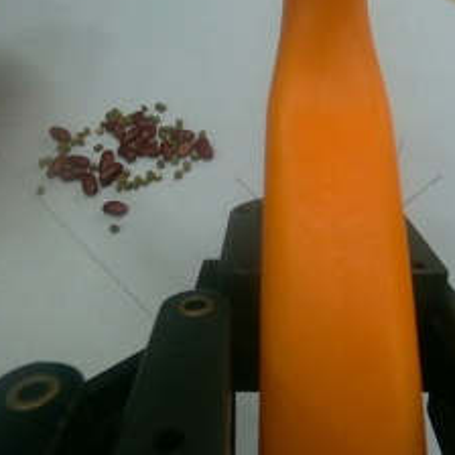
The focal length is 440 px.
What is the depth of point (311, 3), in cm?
9.4
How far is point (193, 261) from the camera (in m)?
0.220
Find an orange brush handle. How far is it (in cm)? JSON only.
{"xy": [338, 362], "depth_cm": 6.5}
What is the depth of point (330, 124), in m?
0.082
